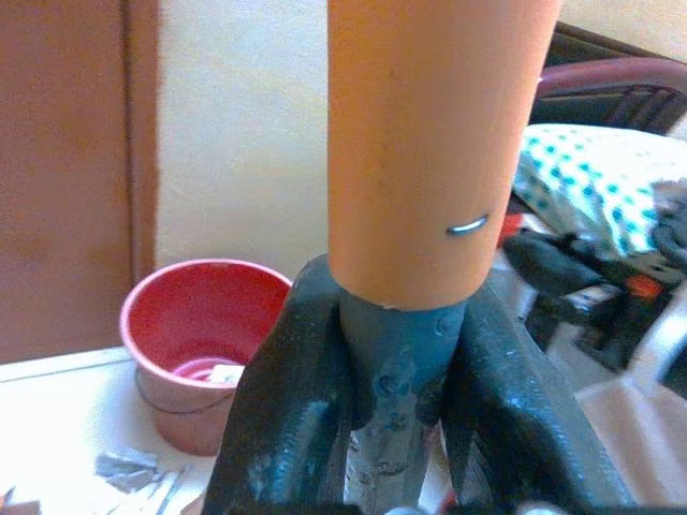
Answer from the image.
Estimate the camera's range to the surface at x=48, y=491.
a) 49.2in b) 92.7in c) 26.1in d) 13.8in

c)

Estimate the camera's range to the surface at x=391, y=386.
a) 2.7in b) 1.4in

a)

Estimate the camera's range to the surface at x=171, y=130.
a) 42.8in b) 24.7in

b)

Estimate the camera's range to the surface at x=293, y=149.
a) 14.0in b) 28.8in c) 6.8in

b)

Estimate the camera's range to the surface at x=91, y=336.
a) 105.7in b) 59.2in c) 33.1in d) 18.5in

c)

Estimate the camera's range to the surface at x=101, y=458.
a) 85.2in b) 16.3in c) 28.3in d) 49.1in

c)

